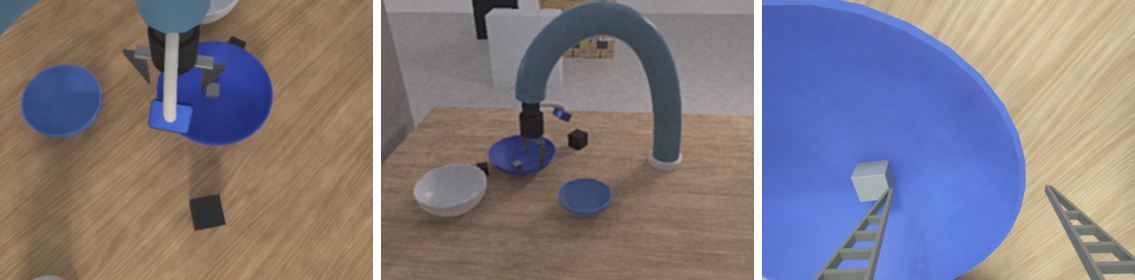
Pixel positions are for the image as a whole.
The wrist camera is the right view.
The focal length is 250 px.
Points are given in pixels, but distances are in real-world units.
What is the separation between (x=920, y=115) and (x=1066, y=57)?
0.309 feet

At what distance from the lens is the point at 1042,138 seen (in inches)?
6.84

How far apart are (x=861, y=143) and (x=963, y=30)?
0.10 m

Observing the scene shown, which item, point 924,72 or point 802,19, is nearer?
point 802,19

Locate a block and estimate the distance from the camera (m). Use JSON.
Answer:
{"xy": [873, 179], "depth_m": 0.161}

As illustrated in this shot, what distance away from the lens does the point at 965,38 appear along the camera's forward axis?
138 millimetres

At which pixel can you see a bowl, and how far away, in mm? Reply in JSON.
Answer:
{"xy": [875, 111], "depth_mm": 154}

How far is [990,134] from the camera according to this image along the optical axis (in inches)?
5.10

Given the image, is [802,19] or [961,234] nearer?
[802,19]

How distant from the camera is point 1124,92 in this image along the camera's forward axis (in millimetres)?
158

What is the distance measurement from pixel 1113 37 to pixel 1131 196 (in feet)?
0.45

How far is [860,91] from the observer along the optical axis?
147 millimetres

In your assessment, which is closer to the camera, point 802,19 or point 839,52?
point 802,19

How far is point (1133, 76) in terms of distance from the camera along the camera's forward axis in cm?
15.3

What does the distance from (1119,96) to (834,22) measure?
0.17m

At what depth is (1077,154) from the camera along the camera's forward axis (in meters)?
0.18

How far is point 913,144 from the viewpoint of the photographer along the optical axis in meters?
0.17

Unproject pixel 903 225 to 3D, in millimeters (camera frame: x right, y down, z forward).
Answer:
(-35, 66, 191)

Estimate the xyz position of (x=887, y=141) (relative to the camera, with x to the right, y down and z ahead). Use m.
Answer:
(-0.041, 0.001, 0.166)
